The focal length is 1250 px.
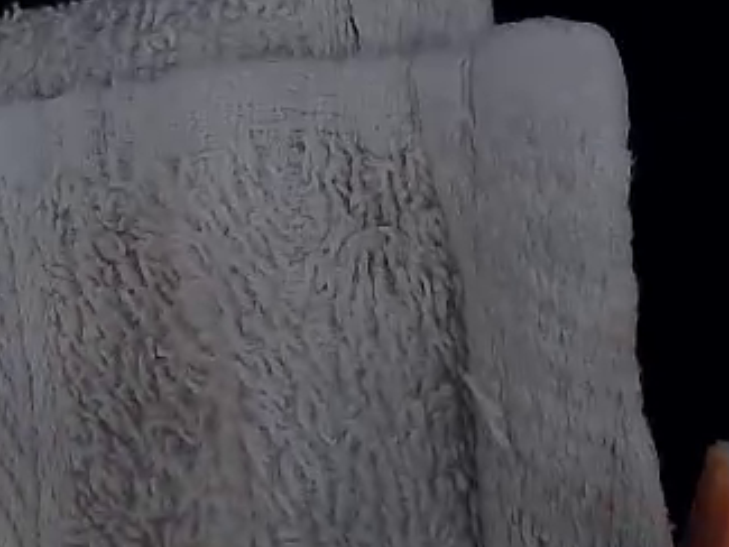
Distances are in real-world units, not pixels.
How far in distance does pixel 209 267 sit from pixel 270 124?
0.65 inches

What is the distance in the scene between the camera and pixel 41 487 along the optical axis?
127mm

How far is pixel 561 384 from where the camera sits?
0.124 meters

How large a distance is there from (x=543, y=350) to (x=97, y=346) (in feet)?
0.155

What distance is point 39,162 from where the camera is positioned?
13.3 cm

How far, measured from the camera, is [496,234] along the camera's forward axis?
126mm

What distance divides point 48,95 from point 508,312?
2.21 inches

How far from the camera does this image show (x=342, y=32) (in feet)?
0.443

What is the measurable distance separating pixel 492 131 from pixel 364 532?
0.043 m

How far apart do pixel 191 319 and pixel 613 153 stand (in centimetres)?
4.7

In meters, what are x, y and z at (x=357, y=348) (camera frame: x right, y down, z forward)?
(-0.001, 0.008, 0.126)

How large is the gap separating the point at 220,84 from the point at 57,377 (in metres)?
0.036

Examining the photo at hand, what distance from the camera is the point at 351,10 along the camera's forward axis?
136mm

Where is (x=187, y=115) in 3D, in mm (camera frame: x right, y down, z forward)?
(-19, -17, 132)

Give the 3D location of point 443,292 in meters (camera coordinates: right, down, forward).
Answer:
(0.008, 0.002, 0.127)

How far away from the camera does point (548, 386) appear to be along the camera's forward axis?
0.124 metres

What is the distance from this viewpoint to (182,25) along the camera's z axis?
0.137m

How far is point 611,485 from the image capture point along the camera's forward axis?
4.82 inches
